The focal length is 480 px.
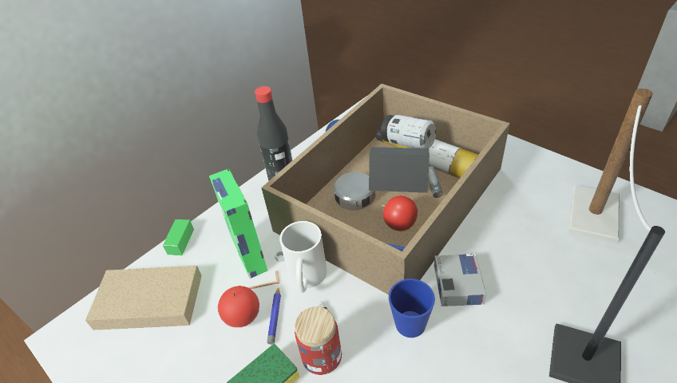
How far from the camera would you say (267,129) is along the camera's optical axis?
0.941 m

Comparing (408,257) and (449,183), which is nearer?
(408,257)

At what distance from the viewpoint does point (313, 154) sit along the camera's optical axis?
958 mm

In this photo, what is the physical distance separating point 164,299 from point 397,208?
437mm

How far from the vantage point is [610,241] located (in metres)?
0.873

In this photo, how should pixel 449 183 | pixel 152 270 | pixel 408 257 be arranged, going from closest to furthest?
pixel 408 257, pixel 152 270, pixel 449 183

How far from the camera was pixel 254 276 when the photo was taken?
883 mm

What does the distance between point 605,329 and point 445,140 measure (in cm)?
52.9

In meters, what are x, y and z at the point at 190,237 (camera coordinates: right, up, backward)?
(-0.295, -0.092, -0.966)

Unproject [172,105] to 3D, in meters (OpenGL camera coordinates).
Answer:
(-0.411, 0.212, -1.197)

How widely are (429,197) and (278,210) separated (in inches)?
12.35

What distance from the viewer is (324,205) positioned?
99.7cm

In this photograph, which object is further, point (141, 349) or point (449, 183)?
point (449, 183)

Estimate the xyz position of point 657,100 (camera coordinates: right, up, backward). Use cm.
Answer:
(142.5, 40.5, -216.6)

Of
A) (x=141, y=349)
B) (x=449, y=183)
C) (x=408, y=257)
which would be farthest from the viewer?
(x=449, y=183)

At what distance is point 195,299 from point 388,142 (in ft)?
1.717

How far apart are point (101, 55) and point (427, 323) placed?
0.845 metres

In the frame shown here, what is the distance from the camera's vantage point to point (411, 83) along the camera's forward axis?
270.0cm

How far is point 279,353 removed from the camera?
74.0 cm

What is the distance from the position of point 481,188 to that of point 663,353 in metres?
0.397

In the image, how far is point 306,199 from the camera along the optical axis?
3.281 feet

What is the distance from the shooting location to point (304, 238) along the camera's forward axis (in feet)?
2.839

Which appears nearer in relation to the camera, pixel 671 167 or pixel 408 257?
pixel 408 257
